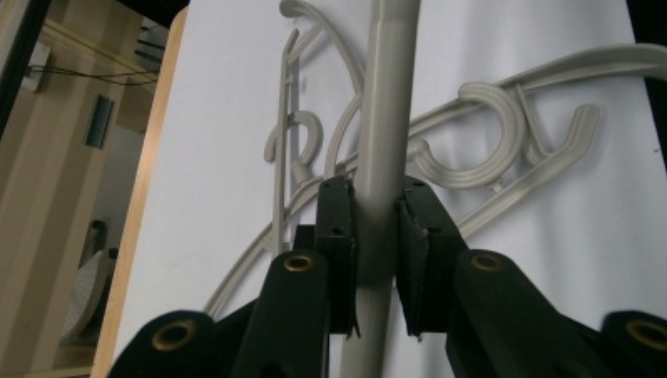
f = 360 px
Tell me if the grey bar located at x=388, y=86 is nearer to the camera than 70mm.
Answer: nope
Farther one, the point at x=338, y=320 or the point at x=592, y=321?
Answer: the point at x=592, y=321
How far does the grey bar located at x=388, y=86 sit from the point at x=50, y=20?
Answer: 1694mm
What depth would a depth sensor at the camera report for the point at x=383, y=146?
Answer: 94mm
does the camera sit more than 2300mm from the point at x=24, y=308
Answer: nope
